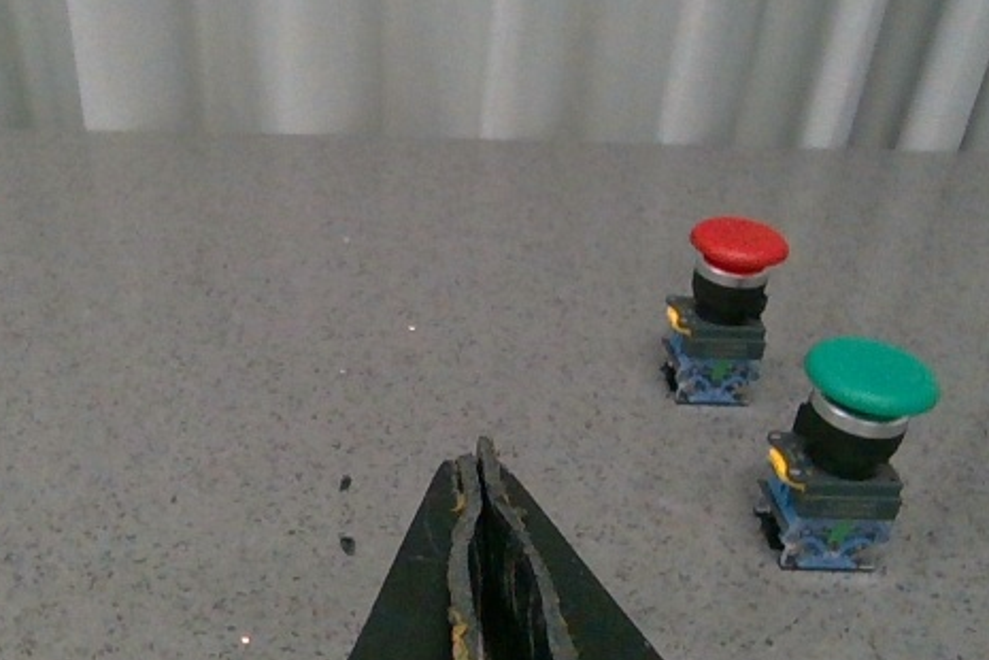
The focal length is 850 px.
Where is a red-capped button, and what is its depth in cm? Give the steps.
Pixel: (732, 243)
Opposite edges: (696, 246), (788, 246)
Size in pixels = 788 - 696 = 92 px
True size ≈ 3.6 cm
Distance = focal length · true size / size in pixels = 850 · 3.6 / 92 = 33.3 cm
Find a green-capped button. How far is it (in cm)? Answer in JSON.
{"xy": [875, 380], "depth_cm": 26.0}
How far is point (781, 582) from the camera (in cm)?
28.9
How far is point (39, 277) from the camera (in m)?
0.464
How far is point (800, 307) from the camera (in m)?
0.449
